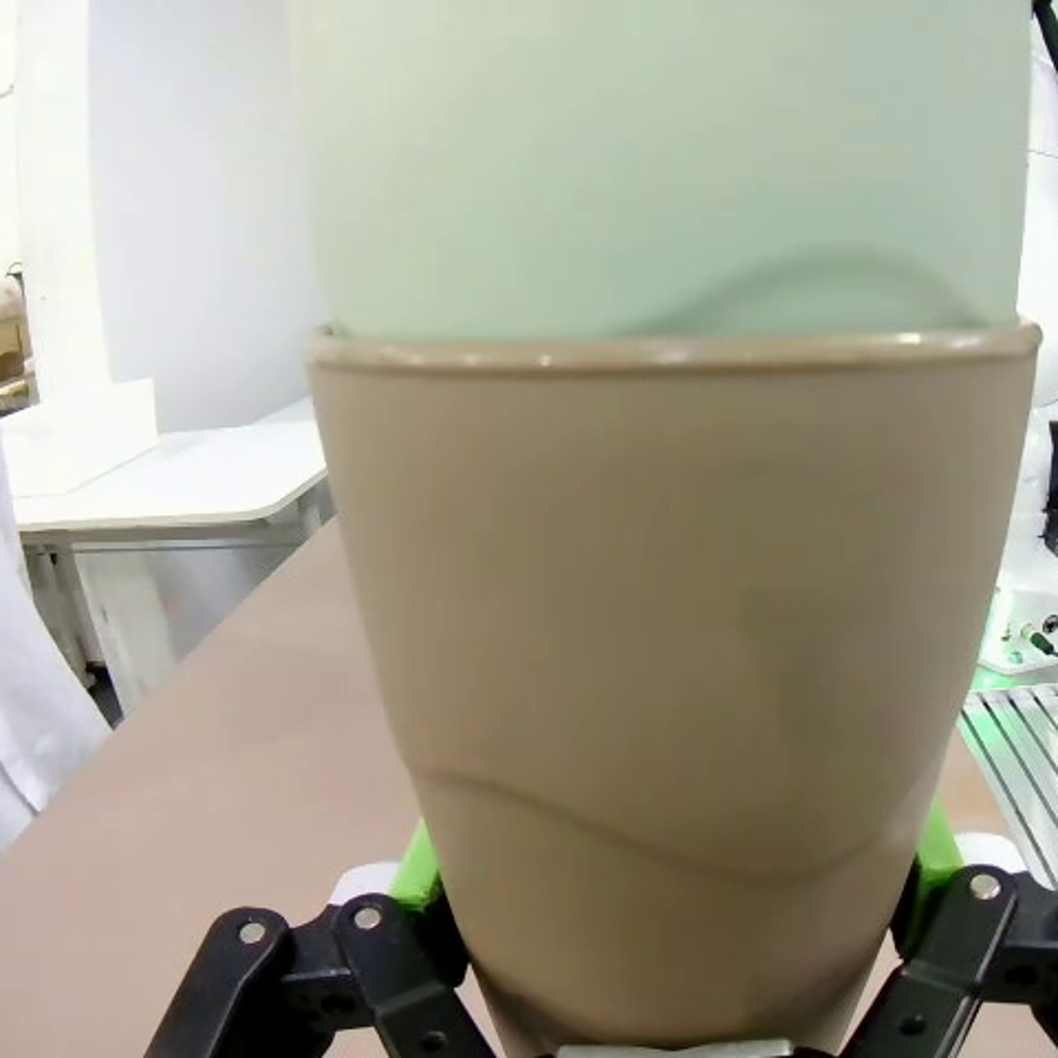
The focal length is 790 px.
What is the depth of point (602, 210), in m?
0.056
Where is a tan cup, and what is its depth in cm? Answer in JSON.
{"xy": [675, 578], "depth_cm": 6.3}
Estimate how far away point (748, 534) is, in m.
0.061
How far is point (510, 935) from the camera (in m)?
0.091
